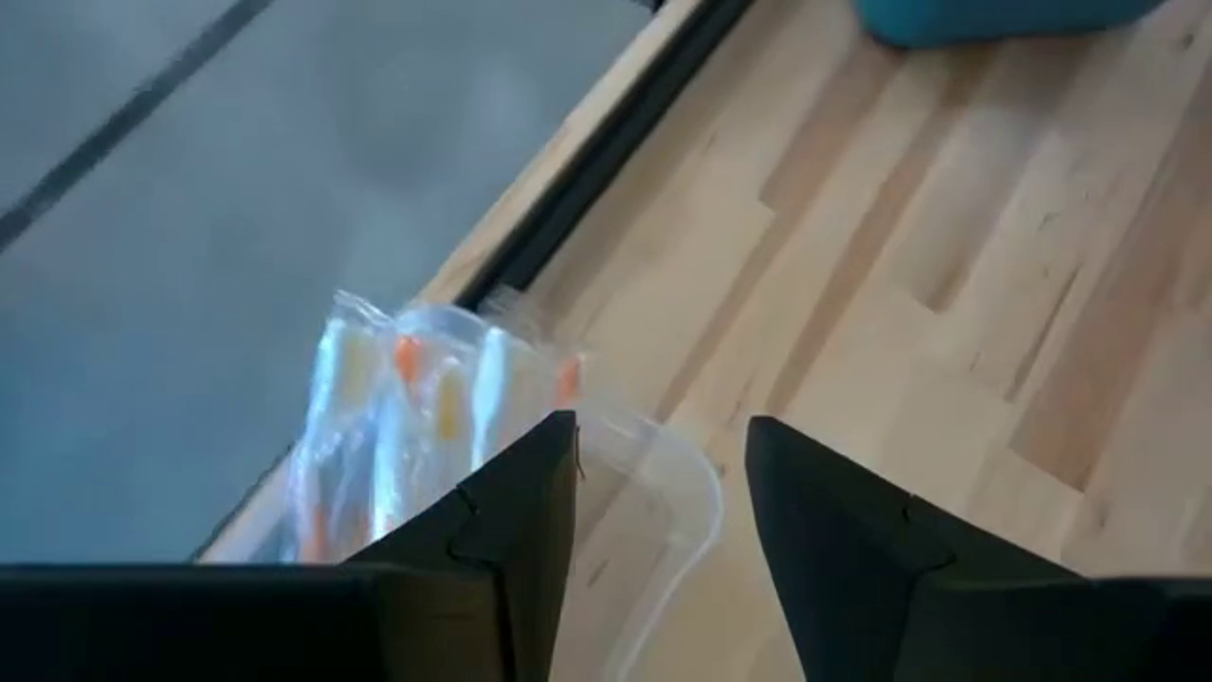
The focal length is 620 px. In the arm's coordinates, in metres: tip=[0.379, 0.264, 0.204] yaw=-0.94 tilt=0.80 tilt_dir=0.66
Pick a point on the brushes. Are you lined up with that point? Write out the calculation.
Brushes: pixel (409, 387)
Spot straight below the gripper: (647, 565)
Error right in the picture ≈ -0.081 m
Error up in the picture ≈ 0.047 m
Picture right, in the arm's axes = (cos(yaw), sin(yaw)) = (cos(-0.94), sin(-0.94)) = (0.590, -0.808)
Picture up, in the arm's axes = (-sin(yaw), cos(yaw)) = (0.808, 0.590)
Move = error right × picture right + error up × picture up = -0.081 × (0.590, -0.808) + 0.047 × (0.808, 0.590) = (-0.010, 0.093) m
Target = tip + move = (0.379, 0.264) + (-0.010, 0.093) = (0.369, 0.357) m
Distance to move = √((-0.010)² + 0.093²) = 0.094 m
Lined up (within 0.02 m)? 0.094 ≥ 0.02, so no
